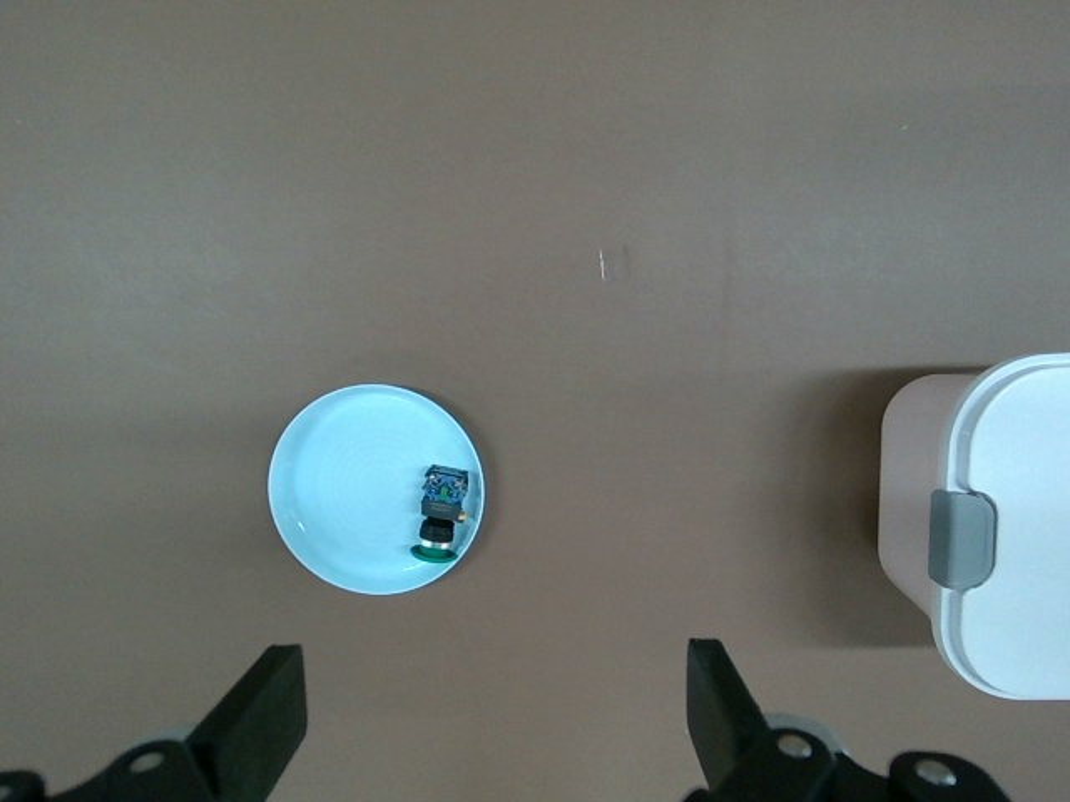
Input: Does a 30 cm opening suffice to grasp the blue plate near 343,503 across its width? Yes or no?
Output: Yes
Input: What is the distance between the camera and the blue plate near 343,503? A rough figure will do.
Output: About 57 cm
